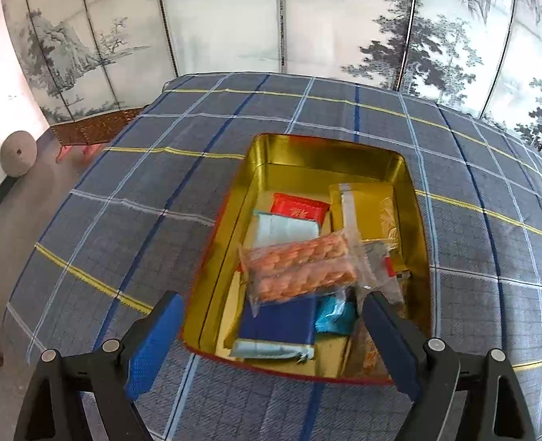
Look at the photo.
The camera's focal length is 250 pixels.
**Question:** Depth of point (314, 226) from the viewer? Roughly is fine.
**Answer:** approx. 20 cm

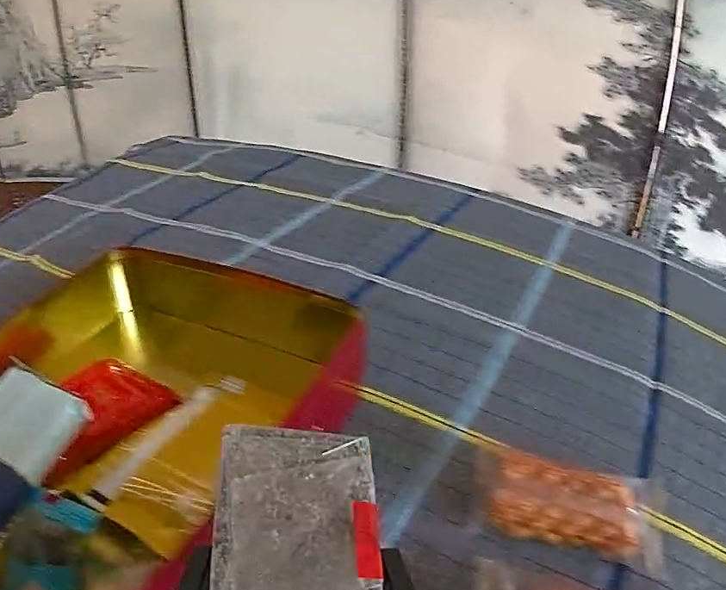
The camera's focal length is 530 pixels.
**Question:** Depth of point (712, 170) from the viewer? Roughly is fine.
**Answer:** approx. 77 cm

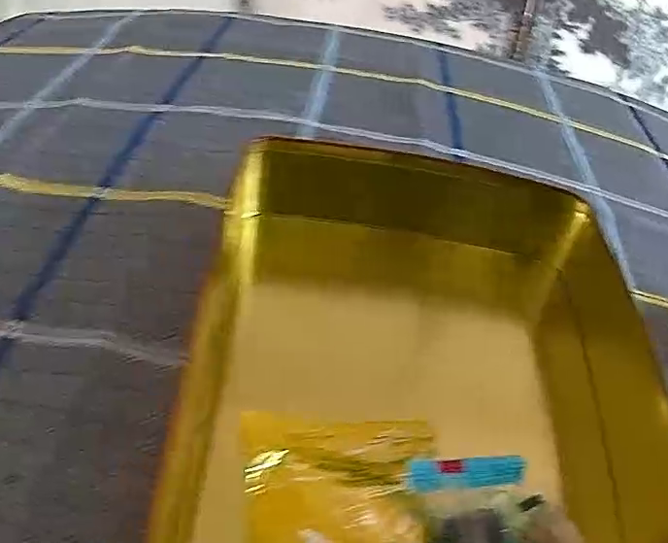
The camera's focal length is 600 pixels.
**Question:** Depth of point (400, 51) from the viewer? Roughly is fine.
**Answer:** approx. 53 cm

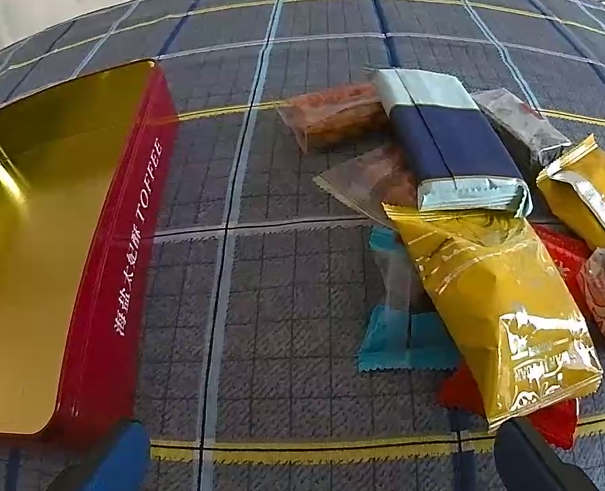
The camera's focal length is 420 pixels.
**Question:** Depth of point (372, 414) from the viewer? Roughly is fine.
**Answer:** approx. 15 cm

